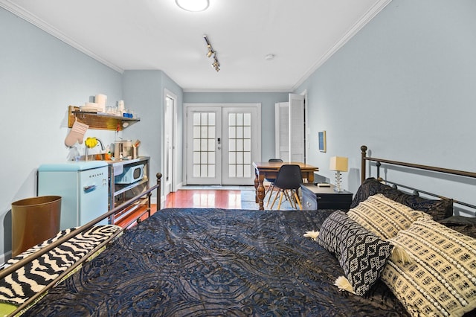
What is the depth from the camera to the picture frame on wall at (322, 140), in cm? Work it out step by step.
Opposite edges: (321, 131), (322, 152)
True size parallel to the image plane: about 35.1 cm
Apparent size = sqrt((322 - 321)^2 + (152 - 131)^2) = 21 px
Focal length: about 240 px
Depth = focal length * true size / apparent size = 240 * 35.1 / 21 = 401.1 cm
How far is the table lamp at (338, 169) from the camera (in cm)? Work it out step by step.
Opposite edges: (339, 156), (338, 191)
True size parallel to the image plane: about 38.9 cm
Apparent size = sqrt((339 - 338)^2 + (191 - 156)^2) = 35 px
Depth = focal length * true size / apparent size = 240 * 38.9 / 35 = 266.7 cm
